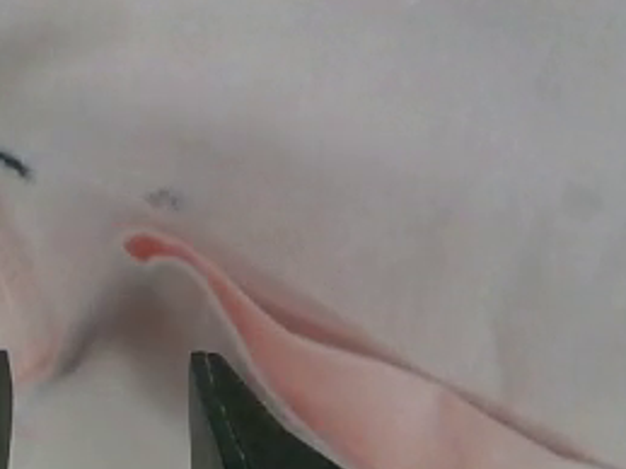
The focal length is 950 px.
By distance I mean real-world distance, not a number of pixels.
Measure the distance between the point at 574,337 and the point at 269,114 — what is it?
0.218ft

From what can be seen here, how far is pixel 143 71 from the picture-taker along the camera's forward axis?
0.523ft

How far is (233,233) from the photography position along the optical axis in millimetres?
169

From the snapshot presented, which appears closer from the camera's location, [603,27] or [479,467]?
[603,27]

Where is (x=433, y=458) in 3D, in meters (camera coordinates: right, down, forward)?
(0.022, 0.042, 0.183)

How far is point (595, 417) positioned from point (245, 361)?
6.3 cm

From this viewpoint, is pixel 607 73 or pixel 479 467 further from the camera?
pixel 479 467

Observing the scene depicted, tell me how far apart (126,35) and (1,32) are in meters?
0.022

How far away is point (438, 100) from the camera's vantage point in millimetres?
162

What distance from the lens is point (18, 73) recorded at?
0.159 m

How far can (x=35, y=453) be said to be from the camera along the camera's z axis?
18.4 centimetres

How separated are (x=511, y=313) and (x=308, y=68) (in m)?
0.056

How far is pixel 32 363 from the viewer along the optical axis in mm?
177

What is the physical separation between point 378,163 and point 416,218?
12 mm

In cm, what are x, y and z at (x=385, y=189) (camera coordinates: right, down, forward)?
(1.2, -0.8, 16.7)

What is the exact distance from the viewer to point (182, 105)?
0.529ft

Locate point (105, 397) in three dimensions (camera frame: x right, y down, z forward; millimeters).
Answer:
(-40, 32, 180)

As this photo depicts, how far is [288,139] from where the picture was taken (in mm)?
164

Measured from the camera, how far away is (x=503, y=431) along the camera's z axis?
18.0 cm

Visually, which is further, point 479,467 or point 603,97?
point 479,467
